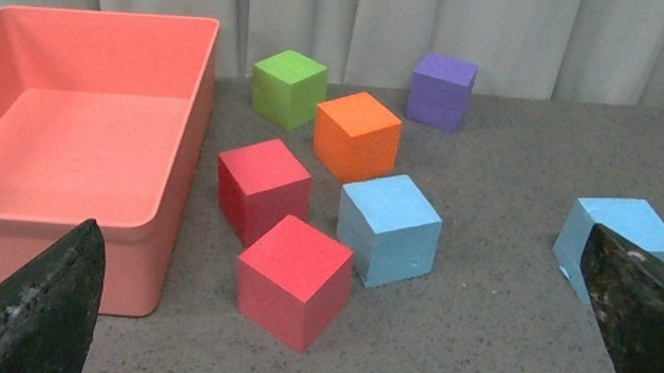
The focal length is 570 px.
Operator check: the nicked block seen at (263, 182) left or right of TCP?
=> Left.
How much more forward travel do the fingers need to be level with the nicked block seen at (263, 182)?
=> 299 millimetres.
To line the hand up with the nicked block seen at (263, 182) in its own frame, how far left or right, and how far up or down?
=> Left by 28 millimetres, then down by 193 millimetres.
